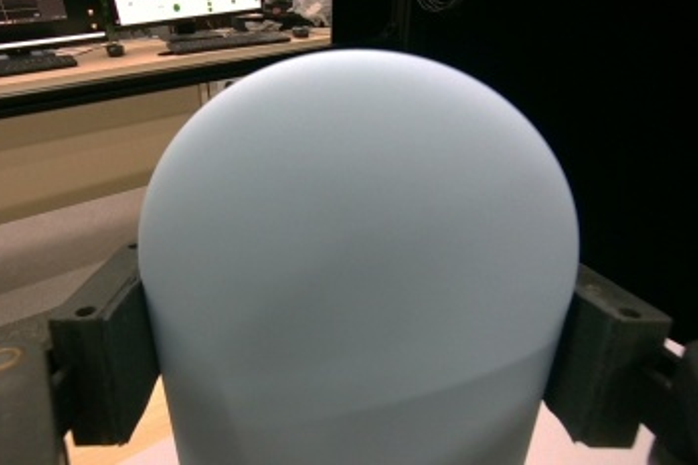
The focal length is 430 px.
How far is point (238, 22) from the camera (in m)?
1.865
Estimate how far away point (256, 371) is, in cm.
7.0
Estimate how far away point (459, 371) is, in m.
0.068
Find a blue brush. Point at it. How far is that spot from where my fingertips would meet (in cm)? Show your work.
Where the fingertips would meet: pixel (335, 252), depth ≈ 11.2 cm
Blue brush: pixel (356, 258), depth ≈ 6.5 cm
Ahead = object depth − fingertip depth = 6.5 − 11.2 = -4.7 cm
Right of the fingertips ≈ -0.1 cm
Down from the fingertips ≈ -0.2 cm
Total distance = √(ahead² + right² + down²) = √((-4.7)² + (-0.1)² + (-0.2)²) = 4.7 cm
